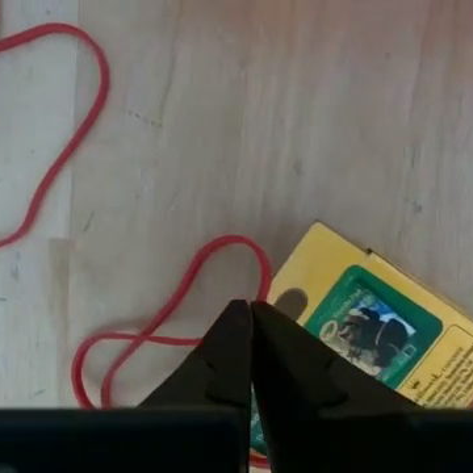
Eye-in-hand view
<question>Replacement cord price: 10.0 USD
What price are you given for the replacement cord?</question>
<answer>The replacement cord is priced at 10.0 USD.</answer>
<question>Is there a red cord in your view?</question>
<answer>Yes, there is.</answer>
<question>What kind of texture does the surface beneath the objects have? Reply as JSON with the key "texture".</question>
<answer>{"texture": "wood grain"}</answer>
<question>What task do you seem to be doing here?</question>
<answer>I seem to be reaching with my gripper toward a yellow and green box beside a red cord.</answer>
<question>How far are the tips of the gripper jaws from the yellow-and-green crayon box @ (401, 348) in cm?</question>
<answer>That's about 5.1 centimeters.</answer>
